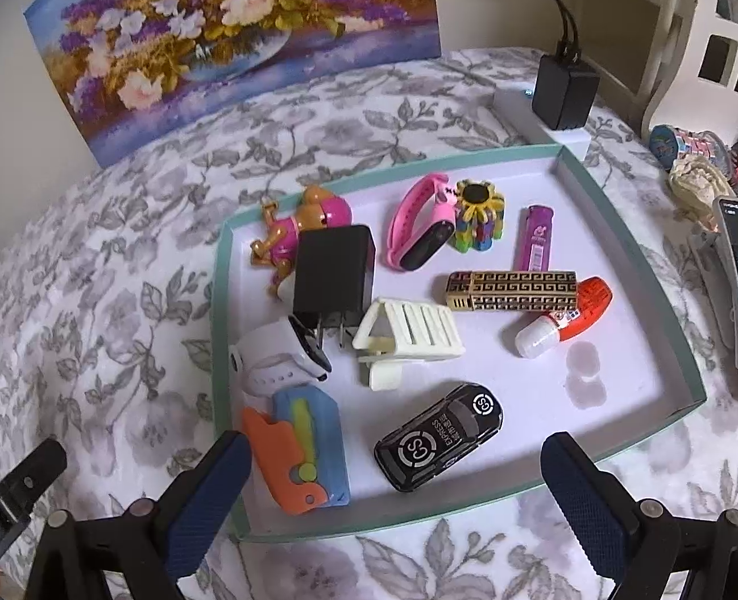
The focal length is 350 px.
More than 6.6 cm between the camera and the point at (405, 518)? True or false?
True
More than 10 cm between the camera and the point at (106, 420)? True or false?
True
More than 10 cm between the camera and the point at (269, 251)? True or false?
True
